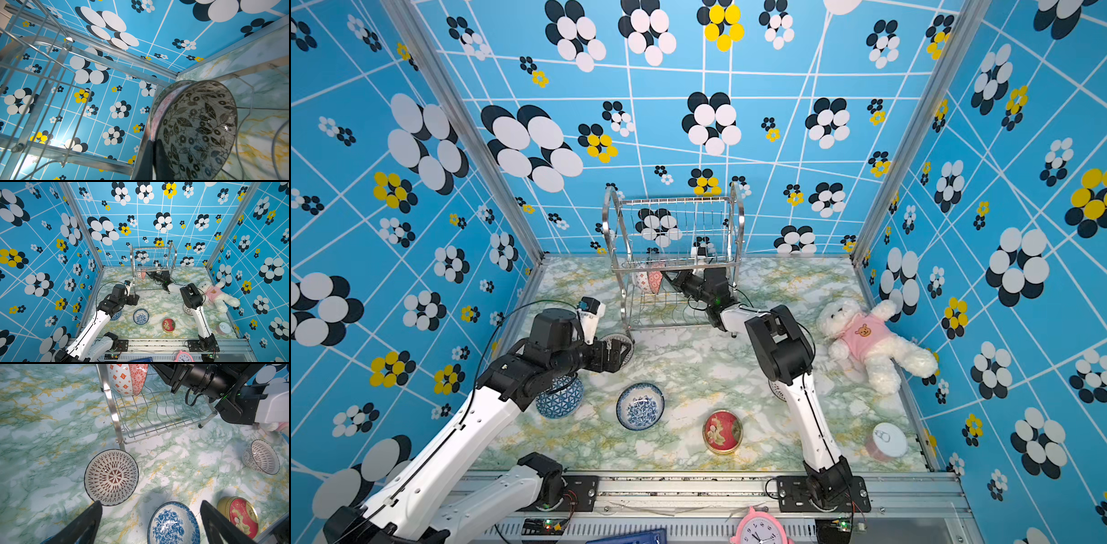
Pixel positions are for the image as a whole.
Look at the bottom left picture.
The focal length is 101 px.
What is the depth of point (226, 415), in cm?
22.9
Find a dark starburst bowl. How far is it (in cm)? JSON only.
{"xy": [111, 477], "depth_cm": 26.6}
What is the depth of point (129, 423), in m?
0.343
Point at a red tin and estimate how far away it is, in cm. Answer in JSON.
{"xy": [241, 519], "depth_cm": 27.3}
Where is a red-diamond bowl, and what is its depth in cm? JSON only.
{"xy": [120, 378], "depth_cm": 24.0}
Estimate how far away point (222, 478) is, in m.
0.350
